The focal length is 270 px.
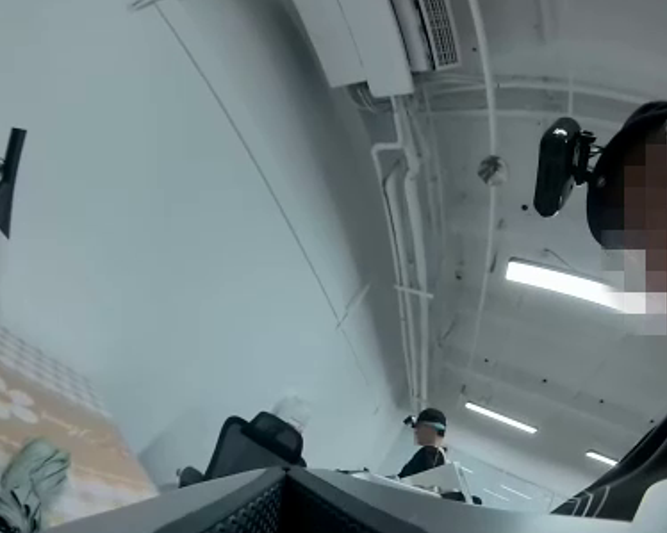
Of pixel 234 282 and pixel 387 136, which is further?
pixel 387 136

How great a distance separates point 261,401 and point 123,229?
4.302 feet

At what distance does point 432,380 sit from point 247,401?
3198mm

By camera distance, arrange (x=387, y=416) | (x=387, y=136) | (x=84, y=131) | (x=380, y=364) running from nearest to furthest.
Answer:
(x=84, y=131)
(x=387, y=136)
(x=380, y=364)
(x=387, y=416)

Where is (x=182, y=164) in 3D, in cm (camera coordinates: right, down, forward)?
(-63.2, -47.3, 106.5)

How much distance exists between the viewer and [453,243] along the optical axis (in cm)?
265.4

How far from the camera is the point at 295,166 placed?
5.220 ft

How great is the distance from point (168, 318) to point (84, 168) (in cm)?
71.5

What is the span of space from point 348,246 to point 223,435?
5.144 ft

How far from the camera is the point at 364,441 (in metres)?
3.062

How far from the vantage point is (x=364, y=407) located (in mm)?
2821

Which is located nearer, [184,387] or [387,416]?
[184,387]

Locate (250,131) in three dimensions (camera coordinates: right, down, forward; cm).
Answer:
(-39.9, -71.3, 132.4)

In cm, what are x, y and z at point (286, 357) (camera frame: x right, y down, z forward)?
(-31.0, 60.7, 170.8)

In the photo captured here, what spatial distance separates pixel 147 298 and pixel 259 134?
3.286 ft

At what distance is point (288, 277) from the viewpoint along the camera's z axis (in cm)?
164.1

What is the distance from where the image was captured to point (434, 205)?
203.2 cm

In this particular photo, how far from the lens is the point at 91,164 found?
763 millimetres

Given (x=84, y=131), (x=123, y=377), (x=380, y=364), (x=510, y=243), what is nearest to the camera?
(x=84, y=131)

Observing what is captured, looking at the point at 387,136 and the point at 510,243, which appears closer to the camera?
the point at 387,136

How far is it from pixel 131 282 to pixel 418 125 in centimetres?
175.6

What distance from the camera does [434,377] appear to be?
382.4cm

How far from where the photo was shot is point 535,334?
8.696 ft
